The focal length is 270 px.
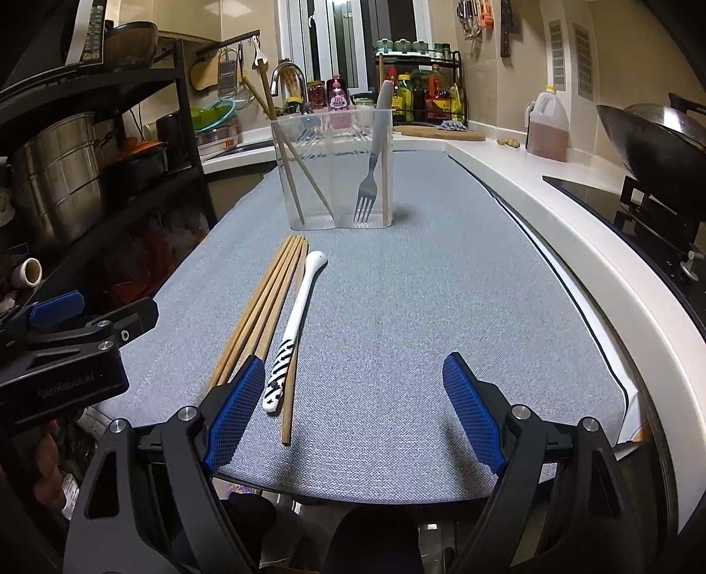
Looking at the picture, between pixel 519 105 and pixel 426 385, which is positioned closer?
pixel 426 385

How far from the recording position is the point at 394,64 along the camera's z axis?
0.90 meters

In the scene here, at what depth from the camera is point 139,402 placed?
0.494 feet

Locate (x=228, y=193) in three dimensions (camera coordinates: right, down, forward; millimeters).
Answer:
(-435, -336, 834)

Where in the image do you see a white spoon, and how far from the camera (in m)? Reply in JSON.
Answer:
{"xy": [295, 327], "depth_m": 0.203}

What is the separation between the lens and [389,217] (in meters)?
0.34

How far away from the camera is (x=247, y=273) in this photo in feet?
0.94

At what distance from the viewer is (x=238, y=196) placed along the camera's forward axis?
0.84m

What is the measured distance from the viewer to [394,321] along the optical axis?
213 millimetres

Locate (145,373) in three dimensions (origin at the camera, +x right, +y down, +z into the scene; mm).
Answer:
(-178, 72, 174)

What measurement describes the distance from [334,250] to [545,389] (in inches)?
10.00

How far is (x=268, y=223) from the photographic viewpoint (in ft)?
1.28

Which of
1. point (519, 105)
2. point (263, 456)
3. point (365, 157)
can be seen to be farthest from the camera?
point (519, 105)

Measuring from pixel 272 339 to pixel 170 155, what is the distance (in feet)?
3.28

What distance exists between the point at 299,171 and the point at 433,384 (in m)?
0.28

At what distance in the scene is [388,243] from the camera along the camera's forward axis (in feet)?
1.02

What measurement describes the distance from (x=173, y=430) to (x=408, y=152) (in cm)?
79.0

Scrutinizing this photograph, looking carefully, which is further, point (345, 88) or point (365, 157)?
point (345, 88)
